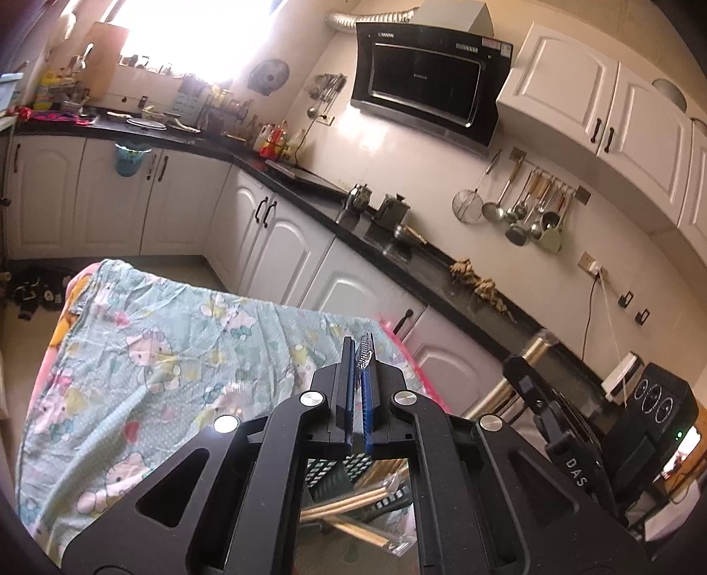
- How long would a straight line from the spot at (272, 87) to the spot at (315, 262) be, in m?
- ~1.507 meters
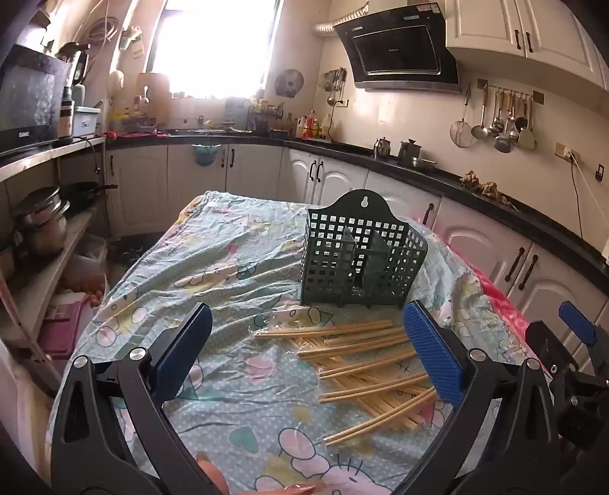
- How long would a straight line from the spot at (455, 86) to the spot at (341, 289) be, in m?
- ~1.384 meters
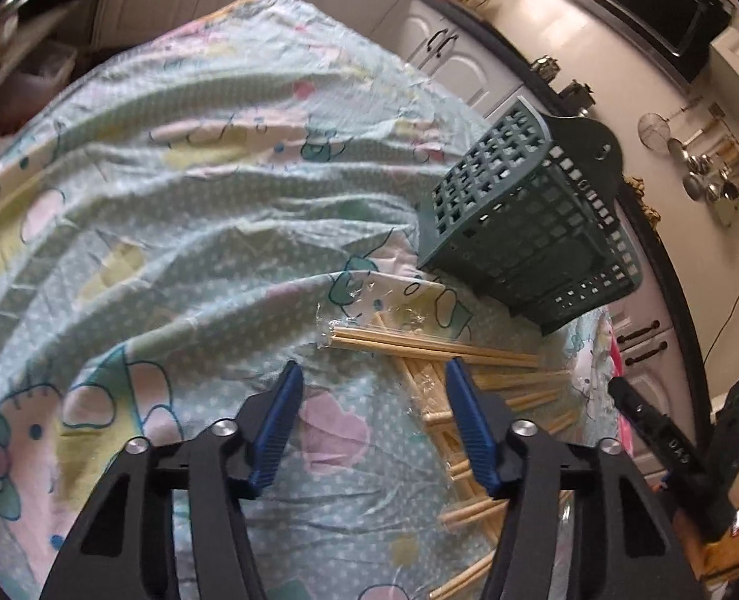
- How long would a straight line from the spot at (579, 196) to the spot at (424, 429) be, in m?
- ~0.228 meters
